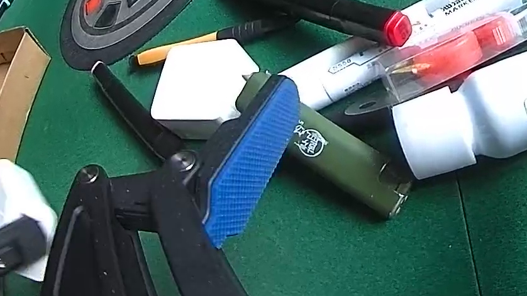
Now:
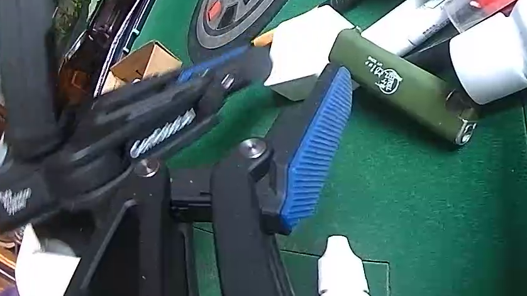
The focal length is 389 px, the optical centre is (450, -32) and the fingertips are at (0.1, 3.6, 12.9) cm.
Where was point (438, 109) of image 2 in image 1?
[369, 180]
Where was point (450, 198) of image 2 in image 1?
[379, 271]
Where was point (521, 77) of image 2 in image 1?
[469, 154]
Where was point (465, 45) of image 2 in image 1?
[411, 114]
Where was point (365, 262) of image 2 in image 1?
out of view
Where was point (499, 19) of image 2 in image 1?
[446, 90]
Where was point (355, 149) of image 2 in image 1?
[260, 208]
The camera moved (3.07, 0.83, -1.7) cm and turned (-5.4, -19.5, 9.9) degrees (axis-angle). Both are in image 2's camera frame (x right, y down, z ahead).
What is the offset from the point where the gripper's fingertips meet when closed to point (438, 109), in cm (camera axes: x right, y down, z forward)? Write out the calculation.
Match in image 1: (369, 180)
Lens distortion: noticeable, but triangulation still works here
Corrected for the turn = (369, 180) rotated by (5.4, 19.5, -9.9) degrees = (536, 134)
Parallax in x = 536 - 438 = 98 px
Pixels from centre = 536 - 450 = 86 px
Depth = (focal length × move right - pixels from centre × move ahead) / parallax = (389 × 3.07 - 86 × (-1.7)) / 98 = (1194.23 - (-146.2)) / 98 = 1340.43 / 98 = 13.7 cm
Right of the camera ≈ -0.5 cm
Down from the camera ≈ 5.2 cm
From the fingertips = (right, down, depth) - fingertips = (-0.5, 5.2, 13.7) - (0.1, 3.6, 12.9) = (-0.6, 1.6, 0.8) cm
Between the fingers? maybe
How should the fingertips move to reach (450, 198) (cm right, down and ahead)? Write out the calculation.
Match in image 1: (379, 271)
Lens distortion: noticeable, but triangulation still works here
Corrected for the turn = (379, 271) rotated by (5.4, 19.5, -9.9) degrees = (560, 217)
Parallax in x = 560 - 450 = 110 px
Pixels from centre = 560 - 450 = 110 px
Depth = (focal length × move right - pixels from centre × move ahead) / parallax = (389 × 3.07 - 110 × (-1.7)) / 110 = (1194.23 - (-187)) / 110 = 1381.23 / 110 = 12.6 cm
Right of the camera ≈ 0.0 cm
Down from the camera ≈ 8.6 cm
From the fingertips = (right, down, depth) - fingertips = (0.0, 8.6, 12.6) - (0.1, 3.6, 12.9) = (-0.1, 5.0, -0.3) cm
Between the fingers? no
